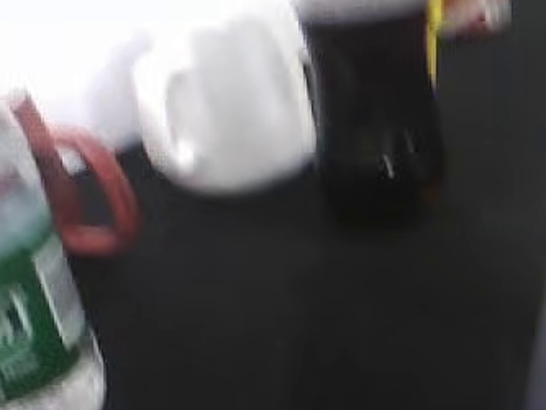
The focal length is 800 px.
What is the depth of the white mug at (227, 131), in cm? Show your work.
Physical size ≈ 8.3 cm
Opposite edges: (213, 24), (236, 190)
Size in pixels = √((236 − 213)² + (190 − 24)²) = 168 px
Depth = focal length × physical size ÷ size in pixels = 800 × 8.3 ÷ 168 = 39.5 cm
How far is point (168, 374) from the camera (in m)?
0.299
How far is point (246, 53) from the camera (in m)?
0.404
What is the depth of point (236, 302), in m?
0.333
